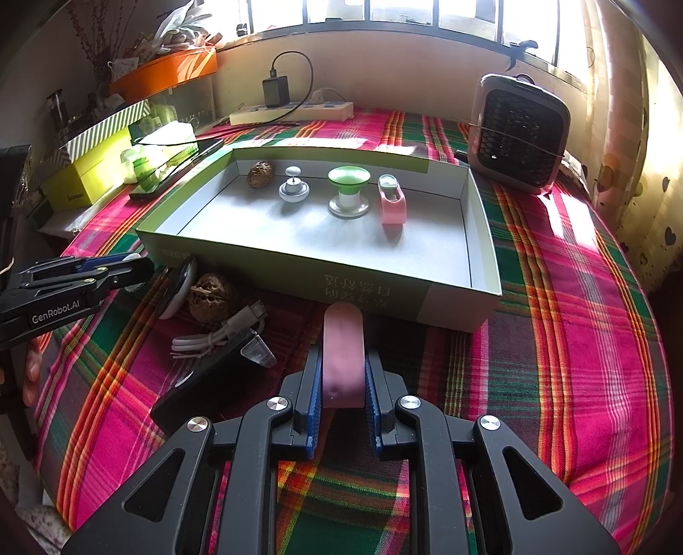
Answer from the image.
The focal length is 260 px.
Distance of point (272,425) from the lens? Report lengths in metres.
0.069 metres
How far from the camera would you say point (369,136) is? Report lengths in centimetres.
34.3 centimetres
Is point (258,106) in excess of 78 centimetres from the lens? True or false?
False
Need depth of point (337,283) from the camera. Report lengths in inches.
5.2 inches
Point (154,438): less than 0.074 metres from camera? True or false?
False
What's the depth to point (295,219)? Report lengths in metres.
0.205 metres
